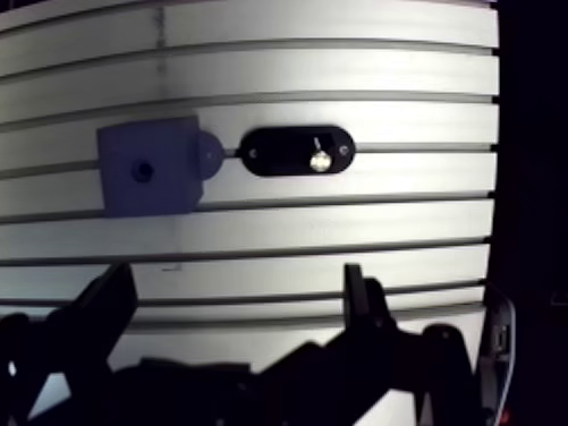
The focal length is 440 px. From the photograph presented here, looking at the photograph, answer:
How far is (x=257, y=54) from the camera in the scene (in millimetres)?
376

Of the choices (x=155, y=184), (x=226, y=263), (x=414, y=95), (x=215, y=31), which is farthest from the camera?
(x=226, y=263)

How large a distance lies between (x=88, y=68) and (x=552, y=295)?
70.67 inches

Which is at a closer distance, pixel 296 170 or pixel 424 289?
pixel 296 170

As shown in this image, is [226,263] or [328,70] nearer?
[328,70]

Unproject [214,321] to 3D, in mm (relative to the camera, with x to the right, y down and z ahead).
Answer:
(-73, 113, 444)

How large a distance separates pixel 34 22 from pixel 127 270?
34.7 cm

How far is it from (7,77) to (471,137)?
0.48 meters

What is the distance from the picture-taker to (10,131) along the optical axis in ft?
1.26

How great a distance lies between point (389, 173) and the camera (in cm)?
40.8

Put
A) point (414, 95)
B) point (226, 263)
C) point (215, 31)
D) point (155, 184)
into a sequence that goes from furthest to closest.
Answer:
1. point (226, 263)
2. point (414, 95)
3. point (215, 31)
4. point (155, 184)

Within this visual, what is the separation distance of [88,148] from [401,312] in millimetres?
363

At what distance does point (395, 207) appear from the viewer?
0.42 metres

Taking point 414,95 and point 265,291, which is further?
point 265,291

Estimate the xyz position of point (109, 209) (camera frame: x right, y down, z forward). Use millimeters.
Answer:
(-144, -4, 338)

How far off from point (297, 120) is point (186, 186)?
0.403 feet

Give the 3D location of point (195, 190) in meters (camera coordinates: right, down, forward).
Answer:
(-0.075, -0.019, 0.364)

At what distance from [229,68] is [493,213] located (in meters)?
0.31

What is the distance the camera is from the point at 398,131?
0.40 meters

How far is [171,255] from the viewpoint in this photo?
42.9 cm

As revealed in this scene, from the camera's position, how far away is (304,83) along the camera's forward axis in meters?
0.38

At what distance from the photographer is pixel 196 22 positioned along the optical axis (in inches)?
14.40

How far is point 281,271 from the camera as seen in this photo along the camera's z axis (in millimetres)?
431
